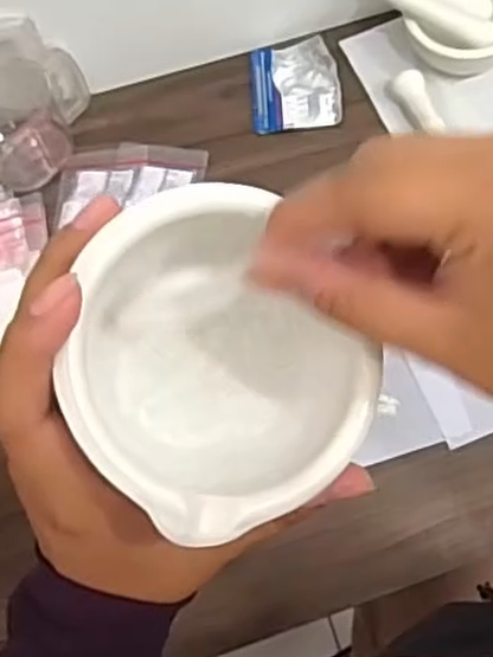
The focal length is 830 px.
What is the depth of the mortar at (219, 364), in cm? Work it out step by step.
Opposite edges: (114, 217), (305, 503)
Real size ≈ 11.2 cm
Size in pixels = √((305 - 114)² + (503 - 217)²) = 344 px
Distance from the camera = focal length × real size / size in pixels = 830 × 11.2 / 344 = 27.0 cm
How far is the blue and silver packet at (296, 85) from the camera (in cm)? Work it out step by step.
Opposite edges: (312, 36), (312, 129)
Real size ≈ 7.6 cm
Size in pixels = 129 - 36 = 93 px
Distance from the camera = focal length × real size / size in pixels = 830 × 7.6 / 93 = 67.8 cm
